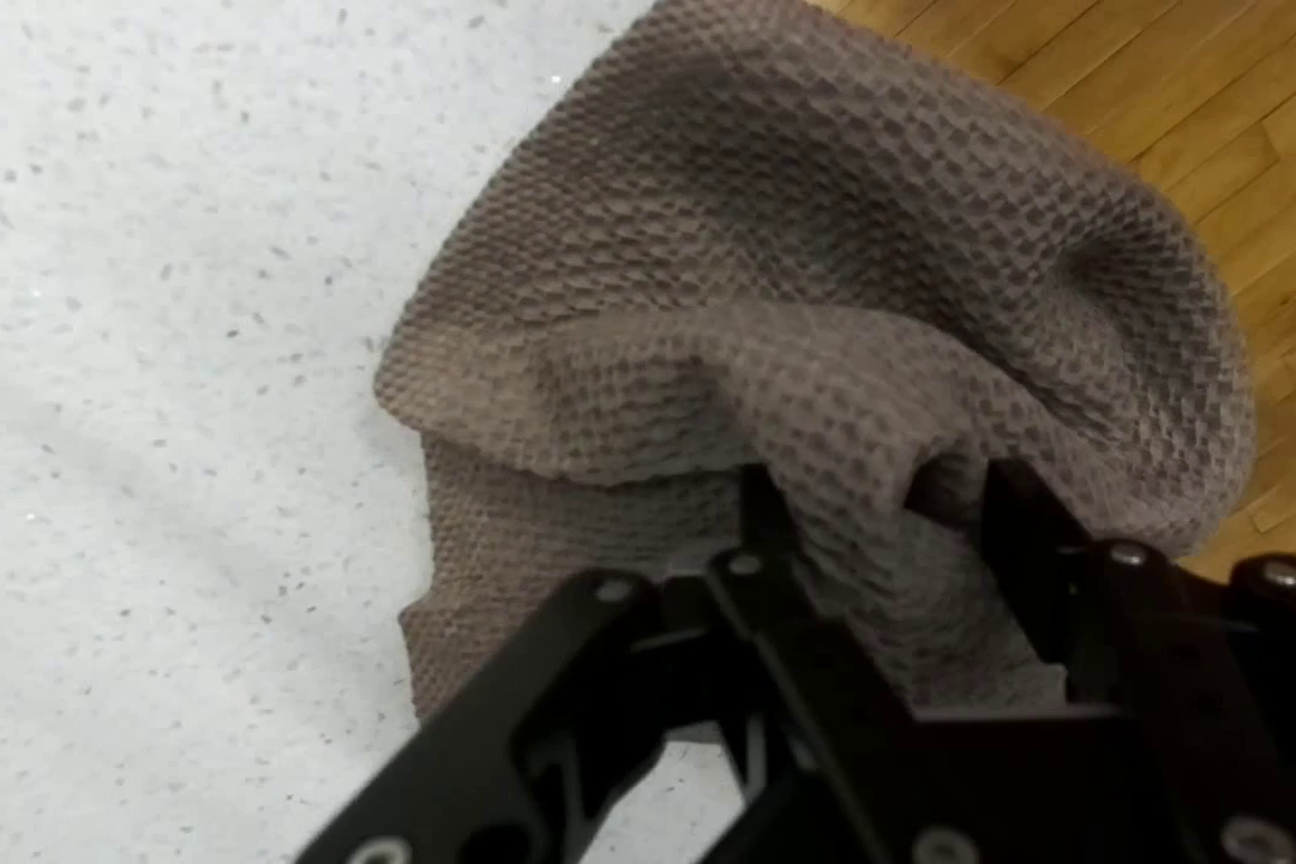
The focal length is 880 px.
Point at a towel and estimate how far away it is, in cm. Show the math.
Pixel: (791, 216)
Edge pixels: (379, 365), (1242, 344)
Apparent span = √((1242 − 379)² + (365 − 344)²) = 863 px
Physical span ≈ 17.4 cm
Distance = focal length × physical span ÷ apparent span = 880 × 17.4 ÷ 863 = 17.7 cm
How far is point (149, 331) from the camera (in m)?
0.194
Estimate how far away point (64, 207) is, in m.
0.183
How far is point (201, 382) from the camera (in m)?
0.199
